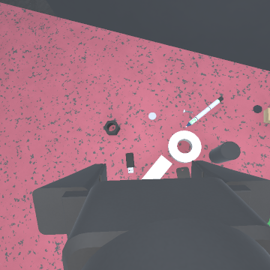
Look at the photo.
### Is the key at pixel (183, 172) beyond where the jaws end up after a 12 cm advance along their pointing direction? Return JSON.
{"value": true}

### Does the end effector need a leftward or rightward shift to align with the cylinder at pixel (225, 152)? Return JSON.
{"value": "right"}

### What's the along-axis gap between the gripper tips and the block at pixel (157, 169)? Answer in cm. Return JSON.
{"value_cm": 20.8}

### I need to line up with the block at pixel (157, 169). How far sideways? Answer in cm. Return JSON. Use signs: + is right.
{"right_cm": 3.7}

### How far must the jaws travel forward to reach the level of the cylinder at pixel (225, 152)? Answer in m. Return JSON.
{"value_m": 0.161}

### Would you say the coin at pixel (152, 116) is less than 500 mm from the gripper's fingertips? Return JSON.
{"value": true}

